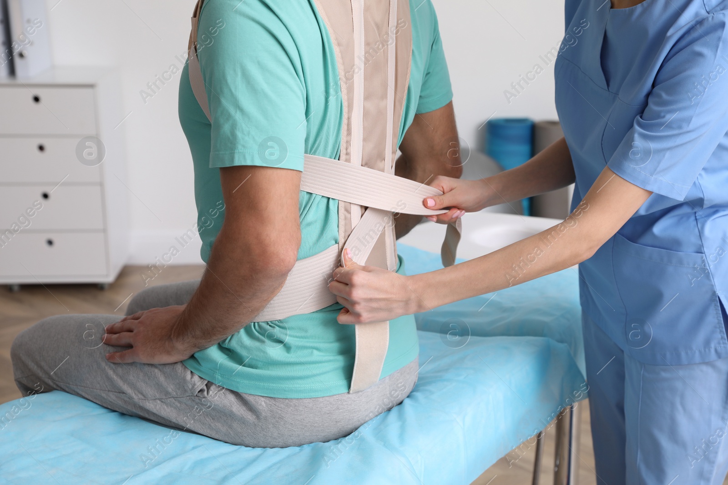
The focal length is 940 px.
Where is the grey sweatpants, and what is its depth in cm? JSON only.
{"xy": [183, 388], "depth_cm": 123.8}
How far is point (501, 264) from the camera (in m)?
1.186
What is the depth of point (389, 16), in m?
1.202
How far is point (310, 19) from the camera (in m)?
1.096
